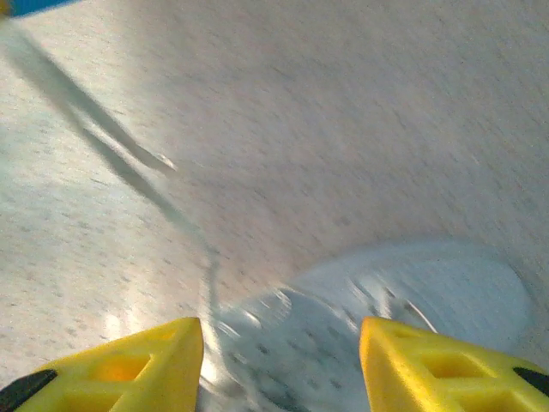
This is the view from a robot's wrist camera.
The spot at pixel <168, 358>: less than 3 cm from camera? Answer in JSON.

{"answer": false}

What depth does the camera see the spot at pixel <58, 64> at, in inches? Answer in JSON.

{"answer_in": 14.7}

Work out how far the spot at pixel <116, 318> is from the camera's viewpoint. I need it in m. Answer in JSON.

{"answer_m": 0.254}

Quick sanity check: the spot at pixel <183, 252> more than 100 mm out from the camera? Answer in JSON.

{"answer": true}

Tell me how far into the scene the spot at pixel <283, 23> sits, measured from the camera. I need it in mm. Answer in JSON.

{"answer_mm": 363}

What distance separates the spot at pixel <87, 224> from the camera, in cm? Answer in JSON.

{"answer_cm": 28.8}

